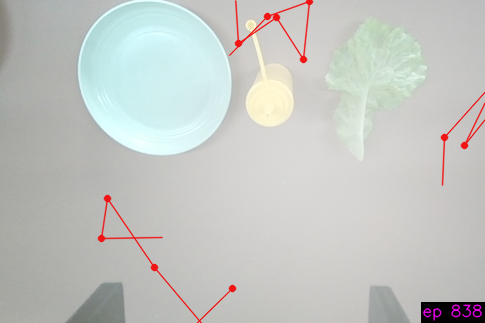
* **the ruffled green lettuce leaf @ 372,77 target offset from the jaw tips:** right by 132 millimeters / up by 100 millimeters / forward by 371 millimeters
